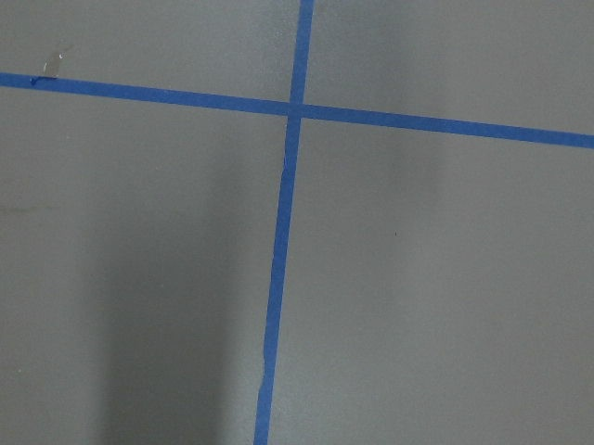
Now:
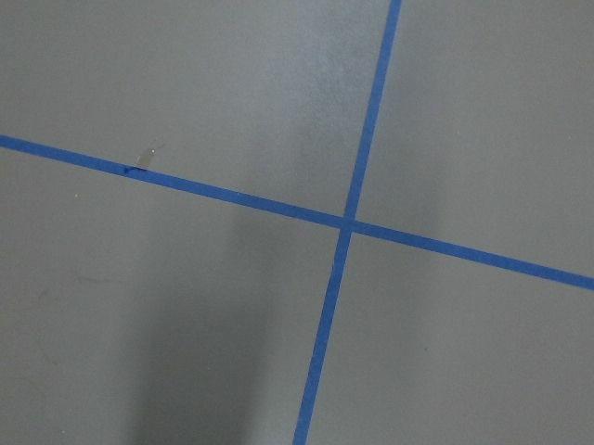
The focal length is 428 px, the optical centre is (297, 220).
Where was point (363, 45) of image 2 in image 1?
out of view
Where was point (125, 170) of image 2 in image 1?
[32, 81]
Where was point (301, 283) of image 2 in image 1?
[251, 182]
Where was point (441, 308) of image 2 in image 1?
[408, 188]
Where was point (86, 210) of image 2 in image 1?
out of view
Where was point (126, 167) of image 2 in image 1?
[32, 78]
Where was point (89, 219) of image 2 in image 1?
[3, 143]
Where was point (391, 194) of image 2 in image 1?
[340, 68]
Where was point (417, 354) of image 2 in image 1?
[386, 241]
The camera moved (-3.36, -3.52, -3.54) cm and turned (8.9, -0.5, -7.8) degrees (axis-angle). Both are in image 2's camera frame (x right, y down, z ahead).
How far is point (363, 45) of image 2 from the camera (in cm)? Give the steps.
In image 1: out of view, so can't triangulate
Estimated depth ≈ 40.0 cm
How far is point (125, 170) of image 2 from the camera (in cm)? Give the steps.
In image 1: (32, 81)
Lens distortion: small
With the camera's turn undone = (32, 81) rotated by (-8.9, 0.5, 7.8) degrees = (64, 120)
Shift in x = 64 - 125 = -61 px
Pixels from centre = 64 - 297 = -233 px
Depth = (focal length * move right - pixels from centre * move ahead) / shift = (428 * (-3.36) - (-233) * (-3.54)) / (-61) = (-1438.08 - 824.82) / (-61) = -2262.9 / (-61) = 37.1 cm
